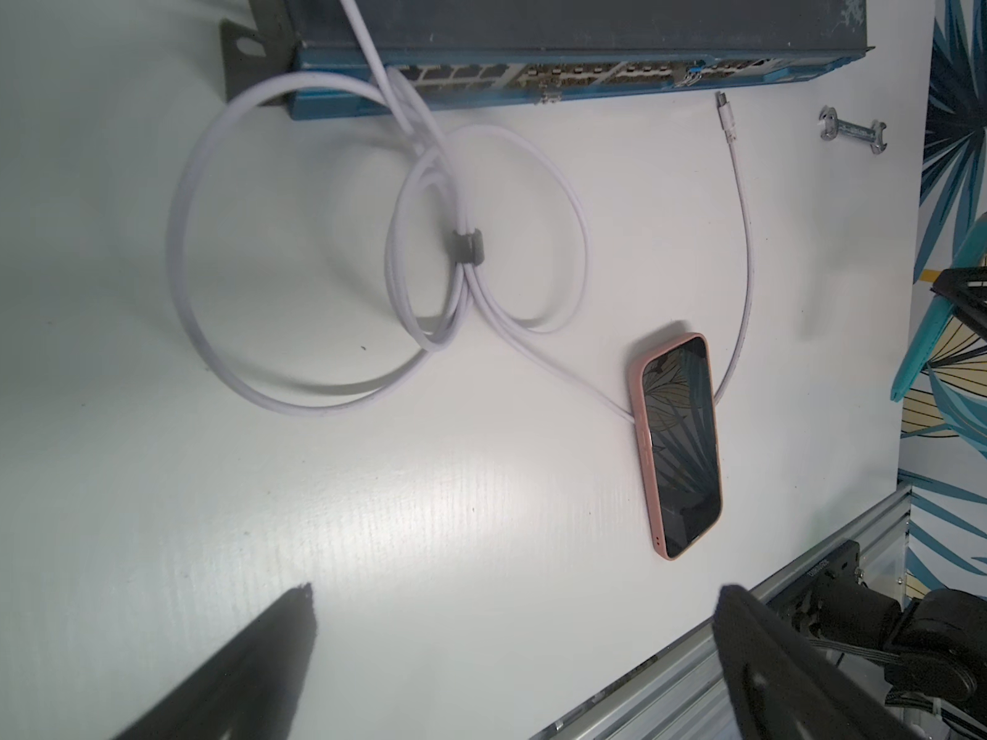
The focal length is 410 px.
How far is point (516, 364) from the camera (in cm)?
23.2
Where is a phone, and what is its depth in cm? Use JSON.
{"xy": [672, 402], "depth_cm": 29.1}
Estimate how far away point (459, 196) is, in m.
0.178
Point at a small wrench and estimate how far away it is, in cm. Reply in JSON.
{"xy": [836, 127], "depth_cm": 40.3}
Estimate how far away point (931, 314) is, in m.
0.312
